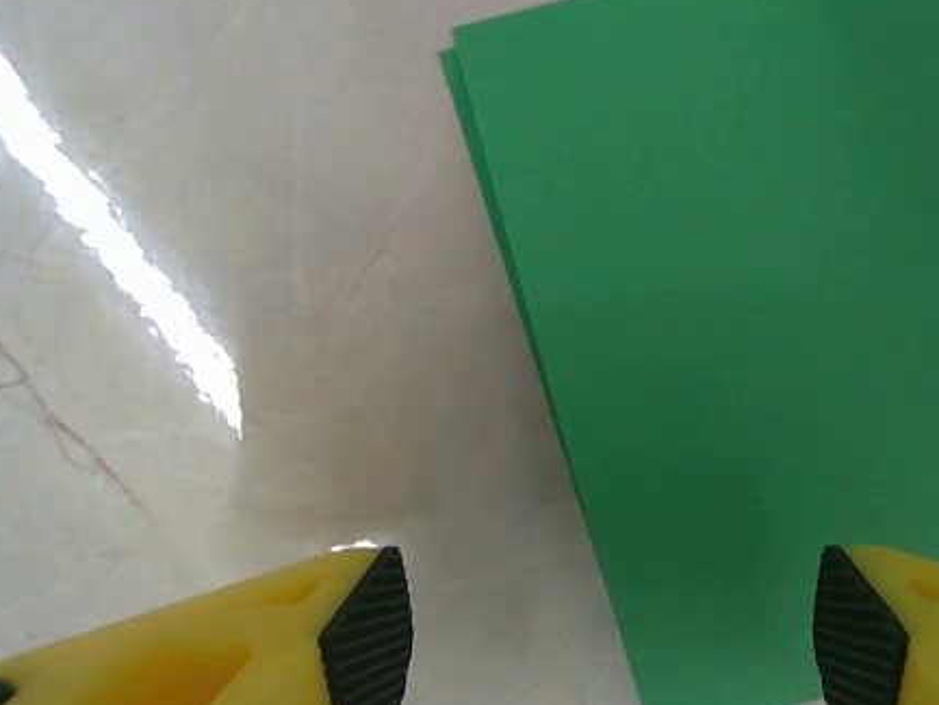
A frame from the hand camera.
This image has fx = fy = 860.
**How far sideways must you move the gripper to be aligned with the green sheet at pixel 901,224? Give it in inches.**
Right: 1.4 inches.

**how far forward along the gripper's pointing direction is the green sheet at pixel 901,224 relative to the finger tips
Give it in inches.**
1.1 inches.

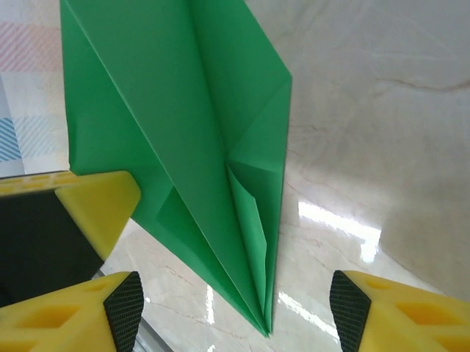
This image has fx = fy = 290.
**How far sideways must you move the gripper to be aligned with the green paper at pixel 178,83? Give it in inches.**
Left: 0.9 inches.

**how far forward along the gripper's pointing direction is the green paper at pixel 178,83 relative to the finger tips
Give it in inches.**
2.2 inches.

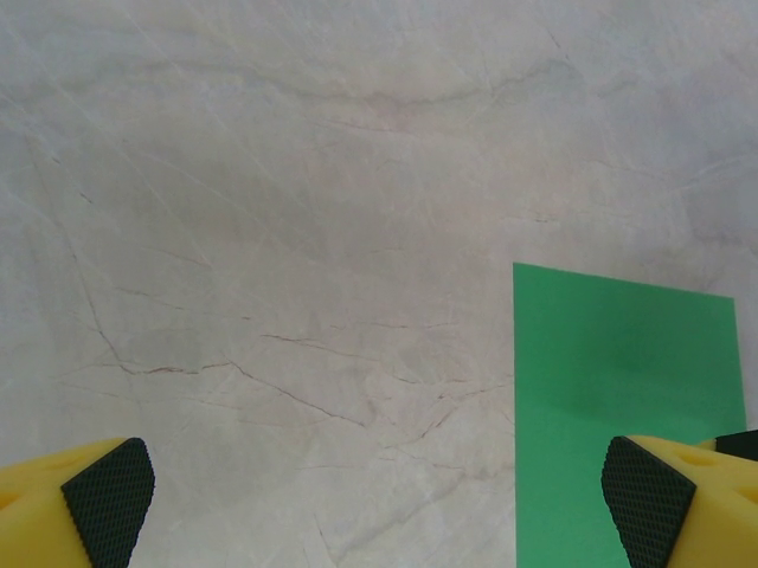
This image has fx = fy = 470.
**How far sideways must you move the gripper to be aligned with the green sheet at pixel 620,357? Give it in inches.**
Right: 5.4 inches.

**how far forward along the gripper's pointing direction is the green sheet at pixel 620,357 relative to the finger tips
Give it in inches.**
5.7 inches.

